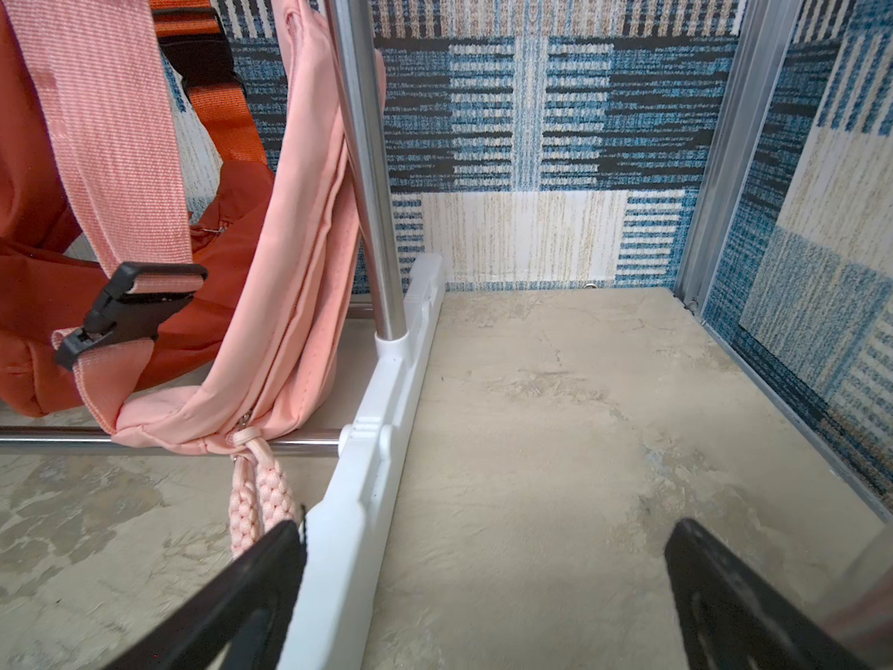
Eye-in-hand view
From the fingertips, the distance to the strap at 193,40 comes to 37.4 cm.
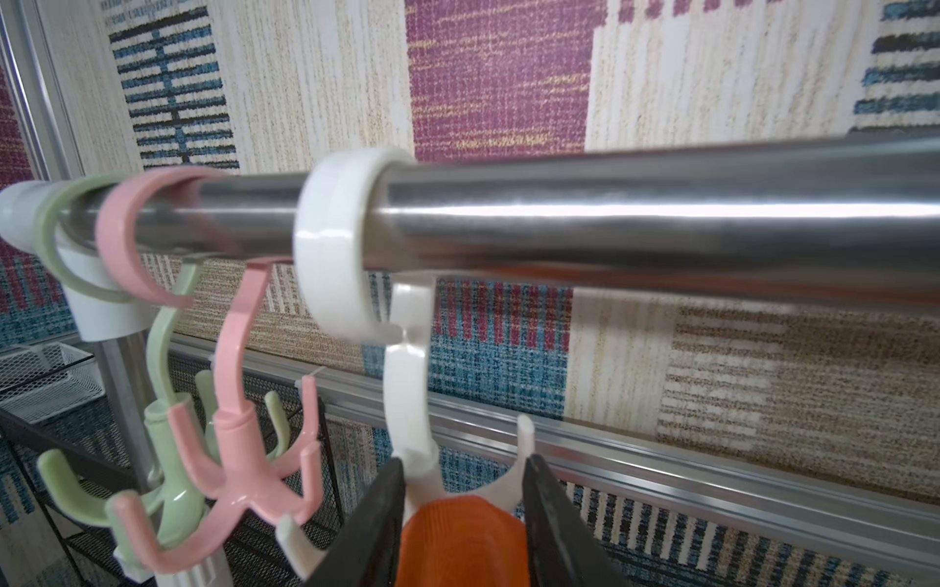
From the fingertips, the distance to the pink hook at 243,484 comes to 8.7 cm.
